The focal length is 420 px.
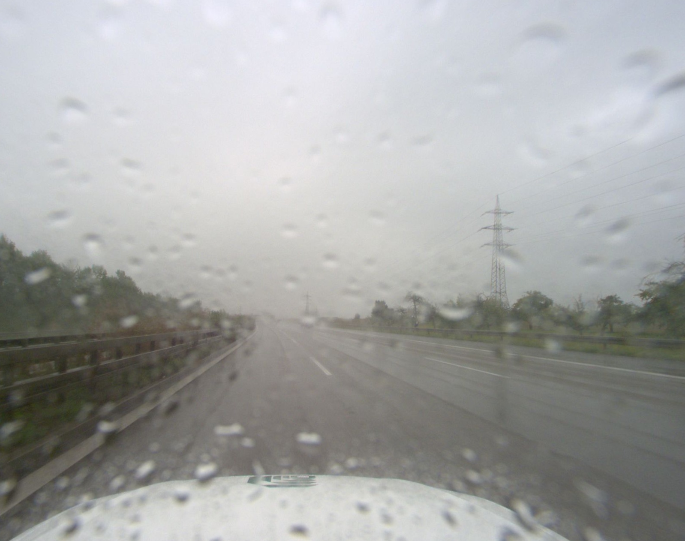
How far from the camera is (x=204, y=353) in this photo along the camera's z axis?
1580cm

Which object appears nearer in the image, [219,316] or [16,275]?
[219,316]

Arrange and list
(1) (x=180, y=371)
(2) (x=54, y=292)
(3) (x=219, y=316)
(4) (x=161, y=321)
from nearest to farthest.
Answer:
(1) (x=180, y=371) → (4) (x=161, y=321) → (3) (x=219, y=316) → (2) (x=54, y=292)

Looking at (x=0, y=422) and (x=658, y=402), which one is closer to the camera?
(x=0, y=422)

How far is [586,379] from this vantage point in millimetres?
10795

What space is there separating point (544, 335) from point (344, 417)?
19.8 metres

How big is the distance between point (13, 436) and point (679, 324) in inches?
1642

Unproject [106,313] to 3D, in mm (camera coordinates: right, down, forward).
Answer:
(-6615, 1157, 10590)

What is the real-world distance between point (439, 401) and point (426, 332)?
32.2m

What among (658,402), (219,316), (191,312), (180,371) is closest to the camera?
(658,402)

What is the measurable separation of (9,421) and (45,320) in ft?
163

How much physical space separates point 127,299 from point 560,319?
1760 inches

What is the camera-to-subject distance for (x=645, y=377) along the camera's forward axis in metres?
11.2

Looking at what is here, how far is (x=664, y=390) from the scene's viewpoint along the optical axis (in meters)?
9.12

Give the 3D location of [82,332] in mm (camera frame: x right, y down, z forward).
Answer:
(-7475, 1719, 10744)

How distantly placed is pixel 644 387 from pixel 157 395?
10.3 meters

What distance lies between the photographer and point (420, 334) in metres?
40.3

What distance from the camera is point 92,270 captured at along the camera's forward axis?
6768 centimetres

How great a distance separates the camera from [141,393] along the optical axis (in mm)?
7605

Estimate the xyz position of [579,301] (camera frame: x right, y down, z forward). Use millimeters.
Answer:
(23314, 3459, 46692)

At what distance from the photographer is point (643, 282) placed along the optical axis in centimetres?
3813

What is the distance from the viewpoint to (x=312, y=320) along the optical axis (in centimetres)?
7871

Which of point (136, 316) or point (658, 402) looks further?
point (136, 316)
